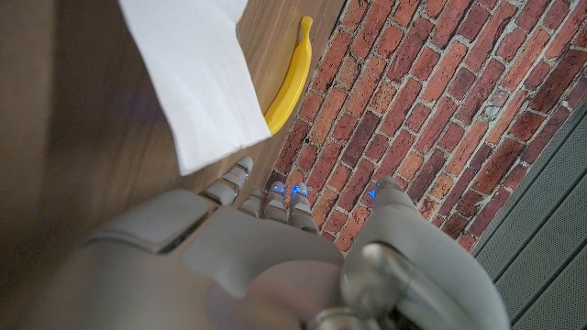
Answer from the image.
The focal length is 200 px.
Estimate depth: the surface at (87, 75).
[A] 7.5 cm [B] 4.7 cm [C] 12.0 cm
[A]
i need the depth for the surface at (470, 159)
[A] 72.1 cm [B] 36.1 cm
[A]
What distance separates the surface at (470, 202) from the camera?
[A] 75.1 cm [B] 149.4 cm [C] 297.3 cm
[A]
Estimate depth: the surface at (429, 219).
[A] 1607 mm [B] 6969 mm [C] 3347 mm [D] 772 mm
[D]
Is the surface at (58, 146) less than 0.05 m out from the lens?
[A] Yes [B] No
[B]
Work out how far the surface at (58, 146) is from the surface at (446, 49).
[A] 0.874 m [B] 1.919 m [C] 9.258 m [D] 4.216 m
[A]
